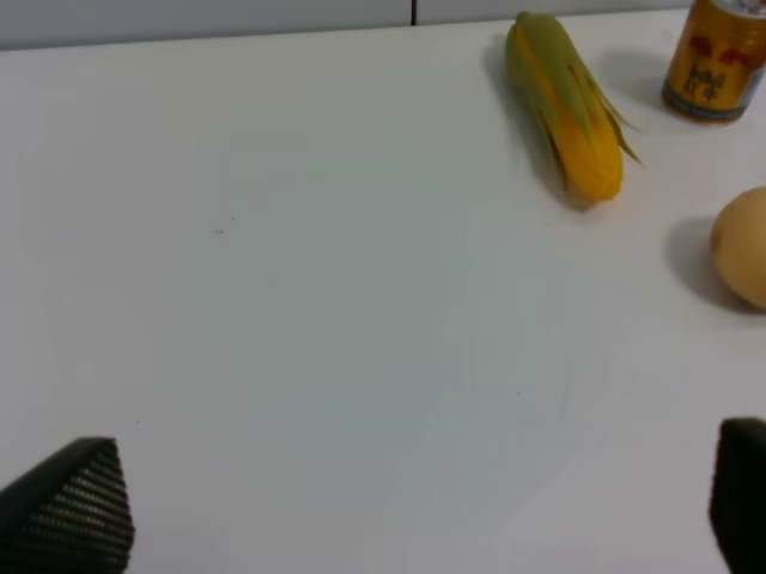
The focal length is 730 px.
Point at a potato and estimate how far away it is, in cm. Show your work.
Position in the image: (745, 249)
Opposite edges: (738, 196), (738, 295)
Size in pixels = 295 - 196 = 99 px
Real size ≈ 6.2 cm
Depth = focal length × real size / size in pixels = 730 × 6.2 / 99 = 45.7 cm
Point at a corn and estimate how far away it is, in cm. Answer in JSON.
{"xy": [565, 102], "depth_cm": 50.4}
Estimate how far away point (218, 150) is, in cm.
53.3
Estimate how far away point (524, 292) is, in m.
0.448
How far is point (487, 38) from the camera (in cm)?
61.9
